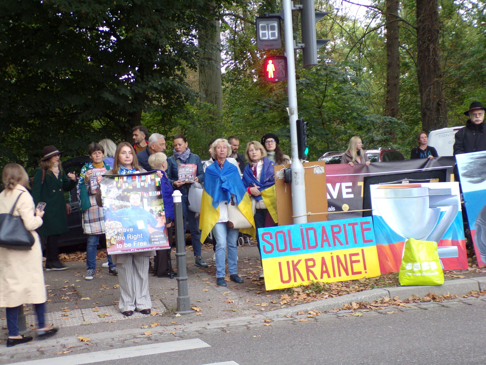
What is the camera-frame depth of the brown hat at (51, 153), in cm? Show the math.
Opposite edges: (39, 160), (63, 151)
Actual size across the view ≈ 34.9 cm
Size in pixels = √((63 − 39)² + (160 − 151)²) = 26 px
Focal length ≈ 790 px
Depth = focal length × actual size / size in pixels = 790 × 34.9 / 26 = 1060.4 cm
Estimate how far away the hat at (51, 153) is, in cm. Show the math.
Opposite edges: (39, 161), (63, 151)
Actual size across the view ≈ 35.2 cm
Size in pixels = √((63 − 39)² + (161 − 151)²) = 26 px
Depth = focal length × actual size / size in pixels = 790 × 35.2 / 26 = 1069.5 cm
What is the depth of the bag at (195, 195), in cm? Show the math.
Opposite edges: (196, 182), (193, 211)
Actual size across the view ≈ 35.8 cm
Size in pixels = √((196 − 193)² + (211 − 182)²) = 29 px
Depth = focal length × actual size / size in pixels = 790 × 35.8 / 29 = 975.2 cm
